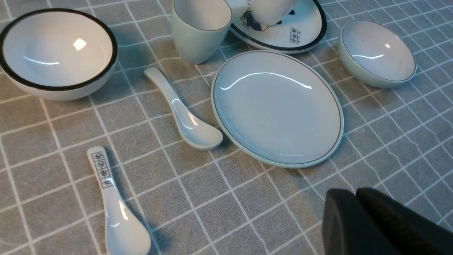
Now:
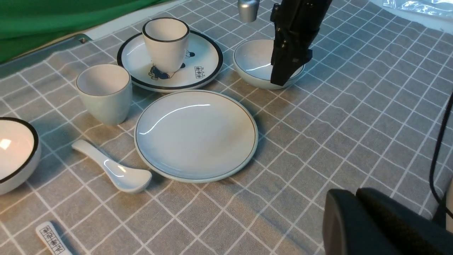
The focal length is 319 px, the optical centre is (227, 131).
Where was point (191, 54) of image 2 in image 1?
[292, 12]
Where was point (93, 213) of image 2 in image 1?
[150, 154]
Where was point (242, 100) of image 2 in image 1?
[332, 85]
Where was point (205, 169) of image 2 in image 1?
[276, 150]
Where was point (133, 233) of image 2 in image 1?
[185, 192]
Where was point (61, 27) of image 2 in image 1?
out of view
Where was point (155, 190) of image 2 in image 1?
[217, 152]
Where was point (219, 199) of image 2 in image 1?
[282, 189]
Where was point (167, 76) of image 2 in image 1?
[260, 28]
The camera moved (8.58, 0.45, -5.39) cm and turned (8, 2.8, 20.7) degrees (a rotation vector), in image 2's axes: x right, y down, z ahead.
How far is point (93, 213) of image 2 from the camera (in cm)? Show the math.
Match in image 1: (150, 154)
Lens distortion: small
With the camera's turn undone = (150, 154) rotated by (-8, -2.8, -20.7) degrees = (153, 229)
Shift in x = 153 − 93 = 60 px
Pixels from centre = 153 − 227 = -74 px
Depth = (focal length × move right − pixels from centre × move ahead) ÷ shift = (319 × 8.58 − (-74) × (-5.39)) ÷ 60 = (2737.02 − 398.86) ÷ 60 = 2338.16 ÷ 60 = 39.0 cm
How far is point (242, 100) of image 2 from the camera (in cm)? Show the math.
Match in image 1: (332, 85)
Lens distortion: small
With the camera's turn undone = (332, 85) rotated by (-8, -2.8, -20.7) degrees = (299, 99)
Shift in x = 299 − 242 = 57 px
Pixels from centre = 299 − 227 = 72 px
Depth = (focal length × move right − pixels from centre × move ahead) ÷ shift = (319 × 8.58 − 72 × (-5.39)) ÷ 57 = (2737.02 − (-388.08)) ÷ 57 = 3125.1 ÷ 57 = 54.8 cm
